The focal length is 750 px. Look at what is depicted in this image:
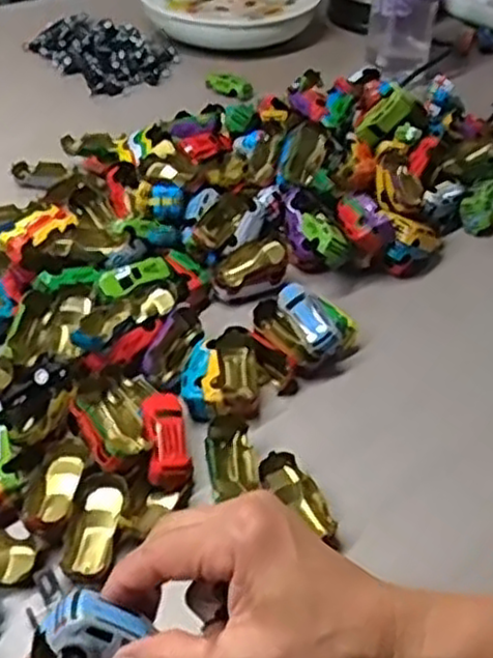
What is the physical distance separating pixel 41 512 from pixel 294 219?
322 mm

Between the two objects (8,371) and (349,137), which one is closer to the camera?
(8,371)

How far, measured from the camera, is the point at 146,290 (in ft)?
2.012

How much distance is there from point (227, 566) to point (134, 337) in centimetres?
27.9

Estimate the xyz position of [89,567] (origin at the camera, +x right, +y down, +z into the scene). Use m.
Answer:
(-0.091, 0.138, 0.457)

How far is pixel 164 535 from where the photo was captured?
1.095ft

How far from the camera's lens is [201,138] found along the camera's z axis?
734mm

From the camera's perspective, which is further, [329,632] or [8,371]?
[8,371]

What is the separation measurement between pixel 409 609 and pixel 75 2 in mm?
939

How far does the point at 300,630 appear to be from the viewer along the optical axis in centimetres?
30.0

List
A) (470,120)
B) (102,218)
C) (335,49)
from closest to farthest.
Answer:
(102,218) → (470,120) → (335,49)

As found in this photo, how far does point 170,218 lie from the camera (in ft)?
2.146

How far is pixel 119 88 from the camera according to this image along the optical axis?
0.919 metres

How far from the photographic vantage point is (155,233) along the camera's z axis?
65.1cm

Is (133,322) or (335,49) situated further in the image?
(335,49)

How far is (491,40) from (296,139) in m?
0.444

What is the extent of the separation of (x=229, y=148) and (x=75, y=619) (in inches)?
20.37

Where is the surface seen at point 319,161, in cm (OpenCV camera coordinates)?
(6.9, -15.9, 70.1)

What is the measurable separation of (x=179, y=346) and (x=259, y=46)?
55.4 cm

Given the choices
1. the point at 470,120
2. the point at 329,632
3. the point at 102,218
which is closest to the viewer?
the point at 329,632

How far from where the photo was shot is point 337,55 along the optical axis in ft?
3.124

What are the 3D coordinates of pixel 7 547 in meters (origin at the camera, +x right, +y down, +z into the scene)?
(-0.140, 0.127, 0.460)

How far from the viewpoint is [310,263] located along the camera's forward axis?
650 millimetres
